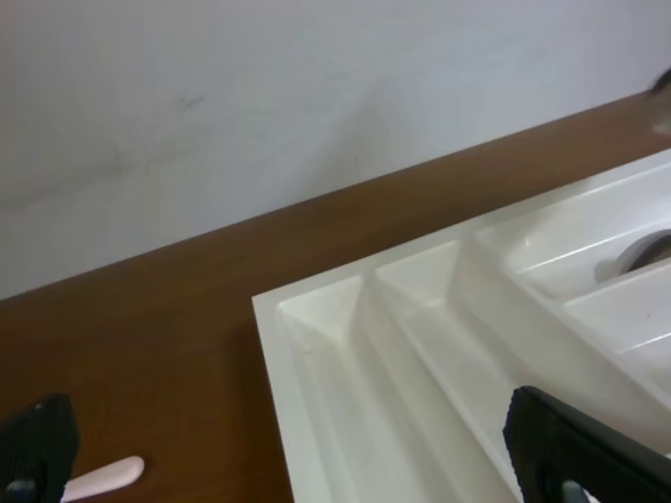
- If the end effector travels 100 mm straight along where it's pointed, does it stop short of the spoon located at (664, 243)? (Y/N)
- Y
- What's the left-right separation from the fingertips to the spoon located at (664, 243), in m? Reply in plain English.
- Lining my fingers up with the spoon located at (664, 243) takes a sideways move of 0.290 m to the right.
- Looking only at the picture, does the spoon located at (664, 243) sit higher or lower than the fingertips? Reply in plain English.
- The spoon located at (664, 243) is higher in the picture.
